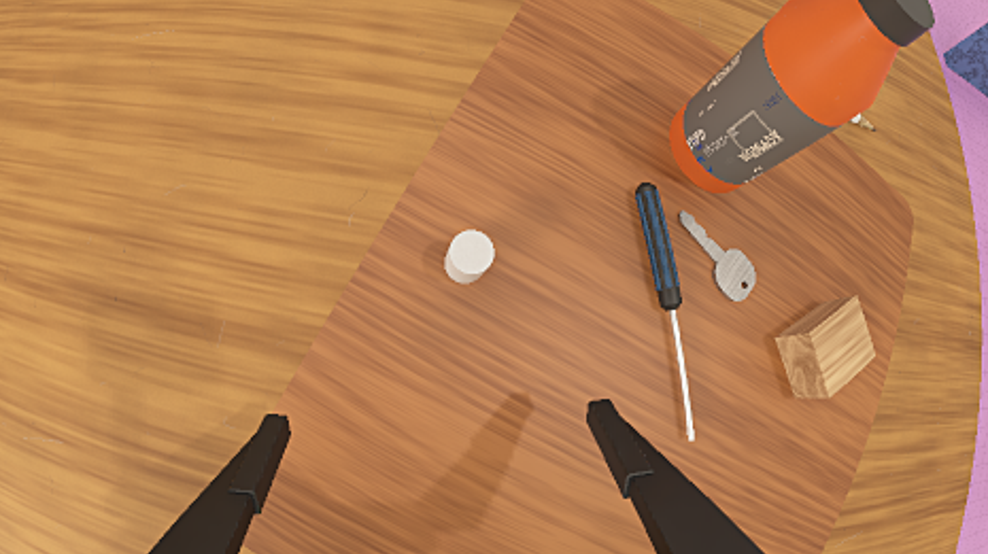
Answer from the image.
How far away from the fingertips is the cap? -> 6.4 cm from the fingertips.
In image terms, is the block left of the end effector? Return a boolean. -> false
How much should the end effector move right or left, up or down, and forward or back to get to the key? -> 14.1 cm to the right, 3.7 cm up and 6.6 cm forward, relative to the hand.
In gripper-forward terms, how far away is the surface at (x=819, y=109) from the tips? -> I'd say 0.6 cm.
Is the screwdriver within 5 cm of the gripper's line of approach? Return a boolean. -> false
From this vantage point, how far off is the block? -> The block sits about 18.9 cm away.
